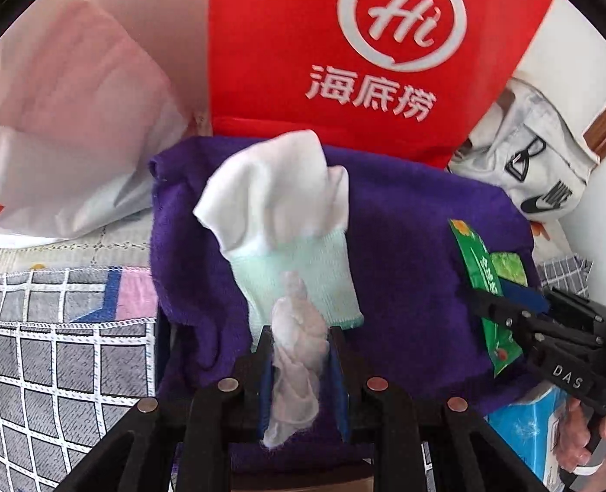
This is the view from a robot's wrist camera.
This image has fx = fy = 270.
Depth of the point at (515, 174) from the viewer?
That's 22.6 centimeters.
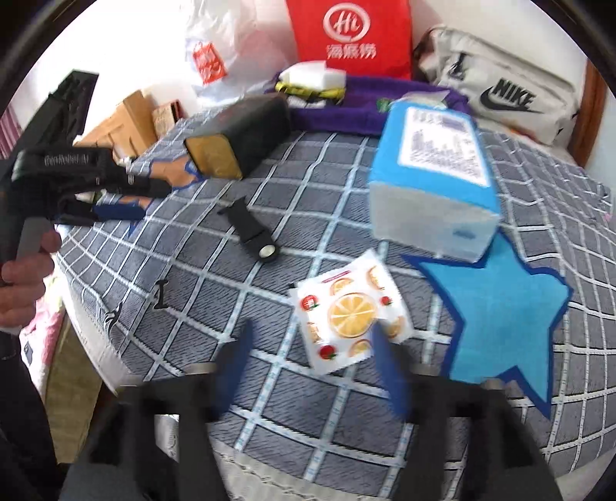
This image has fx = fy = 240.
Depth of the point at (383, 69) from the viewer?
That's 32.4 centimeters.
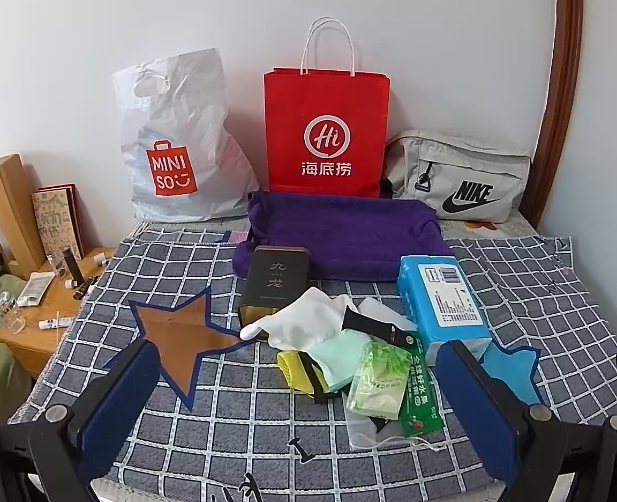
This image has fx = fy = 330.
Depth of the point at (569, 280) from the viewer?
That's 51.7 centimeters.
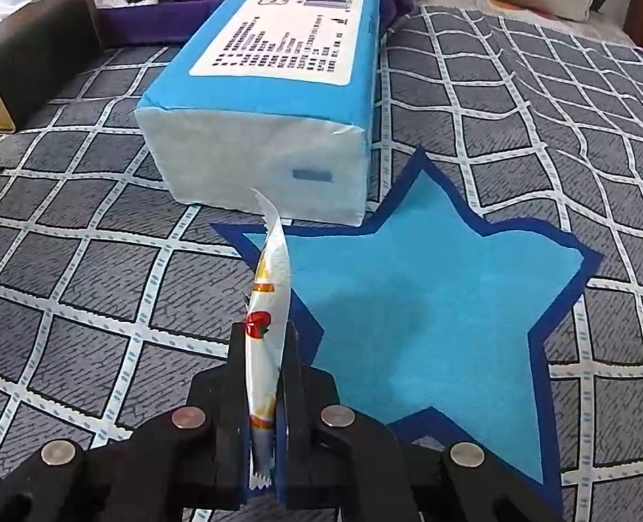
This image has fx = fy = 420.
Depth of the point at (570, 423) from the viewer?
That's 12.2 centimeters.
